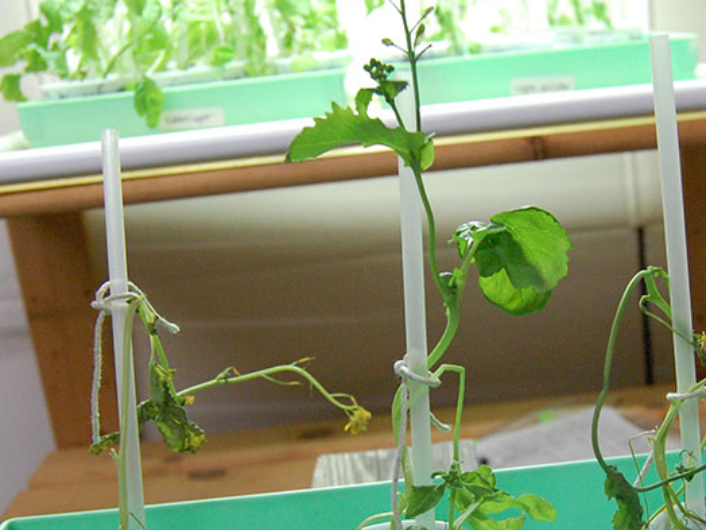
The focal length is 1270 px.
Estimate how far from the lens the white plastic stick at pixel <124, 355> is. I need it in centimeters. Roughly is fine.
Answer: Roughly 47 centimeters
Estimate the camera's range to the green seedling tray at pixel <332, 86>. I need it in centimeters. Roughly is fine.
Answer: Roughly 74 centimeters
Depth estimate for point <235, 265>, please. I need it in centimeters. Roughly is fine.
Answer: Roughly 103 centimeters
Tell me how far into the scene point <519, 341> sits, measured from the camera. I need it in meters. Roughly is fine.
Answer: Roughly 1.06 meters
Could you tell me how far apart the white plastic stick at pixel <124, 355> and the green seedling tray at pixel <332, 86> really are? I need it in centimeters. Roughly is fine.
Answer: Roughly 32 centimeters
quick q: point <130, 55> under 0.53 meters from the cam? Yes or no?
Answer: No
